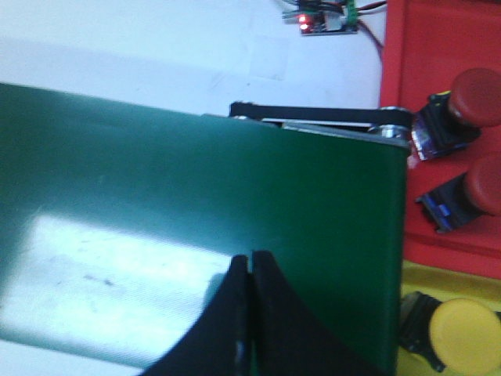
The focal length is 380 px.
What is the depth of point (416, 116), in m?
0.29
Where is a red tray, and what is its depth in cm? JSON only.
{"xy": [437, 39], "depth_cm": 32.6}
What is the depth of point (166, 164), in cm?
22.8
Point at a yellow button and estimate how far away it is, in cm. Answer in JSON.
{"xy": [465, 328], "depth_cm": 19.7}
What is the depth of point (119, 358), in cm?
20.2
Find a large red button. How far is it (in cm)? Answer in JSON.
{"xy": [475, 90], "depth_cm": 23.1}
